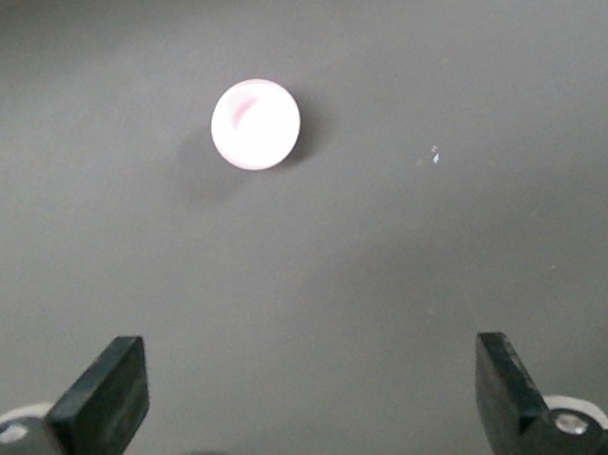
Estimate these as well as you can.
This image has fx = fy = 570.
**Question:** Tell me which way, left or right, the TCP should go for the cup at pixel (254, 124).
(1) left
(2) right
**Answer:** (1)

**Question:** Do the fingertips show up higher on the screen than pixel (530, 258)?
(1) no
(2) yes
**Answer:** (1)

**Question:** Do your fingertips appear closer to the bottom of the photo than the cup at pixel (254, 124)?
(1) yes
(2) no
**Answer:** (1)

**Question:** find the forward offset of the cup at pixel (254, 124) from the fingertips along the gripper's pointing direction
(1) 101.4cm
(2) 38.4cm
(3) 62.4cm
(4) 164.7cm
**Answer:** (2)

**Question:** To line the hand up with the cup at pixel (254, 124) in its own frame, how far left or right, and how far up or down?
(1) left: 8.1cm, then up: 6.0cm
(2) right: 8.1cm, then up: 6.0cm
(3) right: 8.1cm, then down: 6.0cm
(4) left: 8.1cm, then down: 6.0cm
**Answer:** (1)

